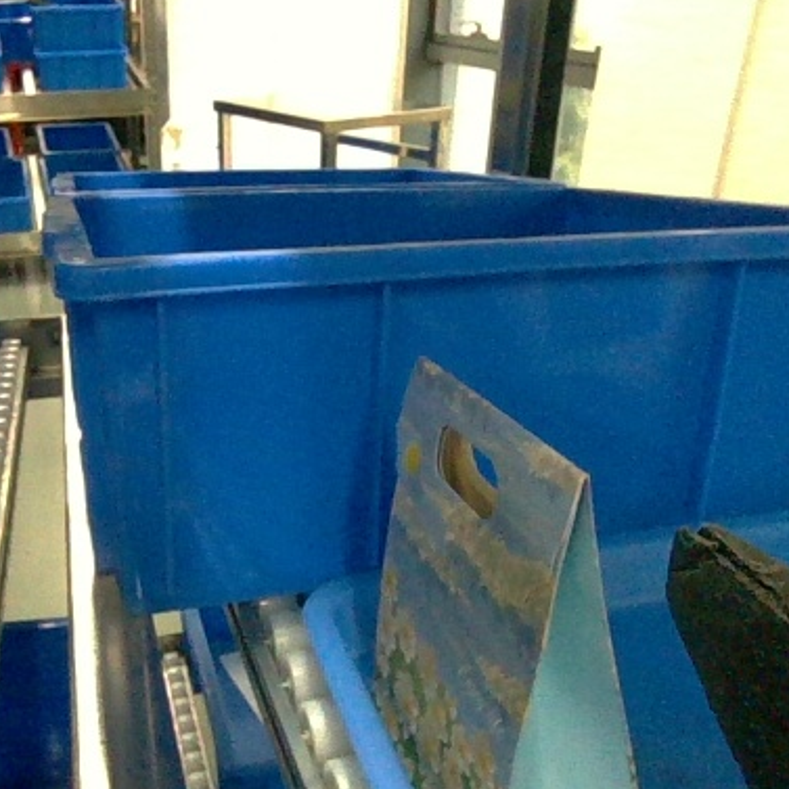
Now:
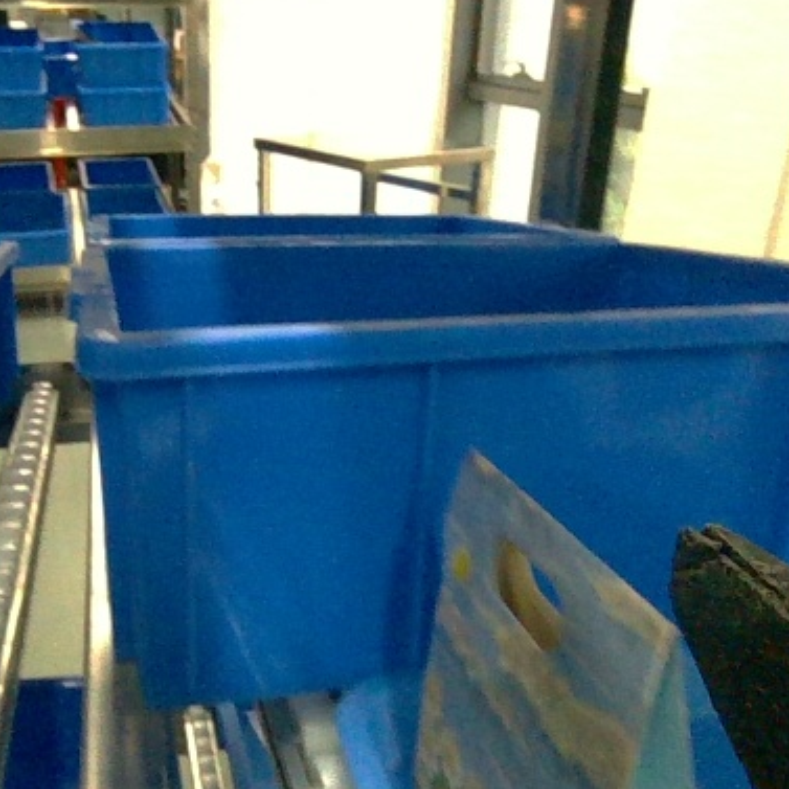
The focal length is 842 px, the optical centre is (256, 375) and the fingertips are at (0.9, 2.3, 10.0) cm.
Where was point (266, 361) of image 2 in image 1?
[233, 281]
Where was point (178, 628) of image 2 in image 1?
[156, 538]
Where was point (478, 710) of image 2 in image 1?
[429, 584]
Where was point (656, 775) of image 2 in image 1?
[573, 603]
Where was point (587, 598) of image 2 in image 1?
[518, 465]
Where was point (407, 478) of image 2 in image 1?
[363, 390]
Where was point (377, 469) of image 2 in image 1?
[337, 383]
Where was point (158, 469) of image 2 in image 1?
[133, 385]
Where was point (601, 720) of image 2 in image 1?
[529, 565]
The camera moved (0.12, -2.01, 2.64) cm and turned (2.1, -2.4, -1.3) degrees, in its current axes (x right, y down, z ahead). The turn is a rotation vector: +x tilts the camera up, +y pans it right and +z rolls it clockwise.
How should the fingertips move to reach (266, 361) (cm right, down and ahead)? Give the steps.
Match in image 1: (233, 281)
Lens distortion: small
Without the rotation = (233, 281) rotated by (-2.1, 2.4, 1.3) degrees = (270, 312)
Disparity in y = 312 − 361 = -49 px
Pixels from centre = 312 − 375 = -63 px
Depth = (focal length × move down − pixels from centre × move ahead) ÷ disparity = (842 × (-2.01) − (-63) × 2.64) ÷ (-49) = (-1692.42 − (-166.32)) ÷ (-49) = -1526.1 ÷ (-49) = 31.1 cm
Right of the camera = (x − centre x) × depth ÷ focal length = (266 − 256) × 31.1 ÷ 842 = 0.4 cm
Down from the camera = (y − centre y) × depth ÷ focal length = (361 − 375) × 31.1 ÷ 842 = -0.5 cm
From the fingertips = (right, down, depth) − fingertips = (0.4, -0.5, 31.1) − (0.9, 2.3, 10.0) = (-0.5, -2.8, 21.1) cm
Between the fingers? no
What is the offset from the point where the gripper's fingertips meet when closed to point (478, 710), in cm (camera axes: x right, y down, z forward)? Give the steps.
Match in image 1: (429, 584)
Lens distortion: small
Without the rotation = (429, 584) rotated by (-2.1, 2.4, 1.3) degrees = (463, 624)
Disparity in y = 624 − 710 = -86 px
Pixels from centre = 624 − 375 = 249 px
Depth = (focal length × move down − pixels from centre × move ahead) ÷ disparity = (842 × (-2.01) − 249 × 2.64) ÷ (-86) = (-1692.42 − 657.36) ÷ (-86) = -2349.78 ÷ (-86) = 27.3 cm
Right of the camera ≈ 7.3 cm
Down from the camera ≈ 11.0 cm
From the fingertips = (right, down, depth) − fingertips = (7.3, 11.0, 27.3) − (0.9, 2.3, 10.0) = (6.4, 8.7, 17.3) cm
Between the fingers? no
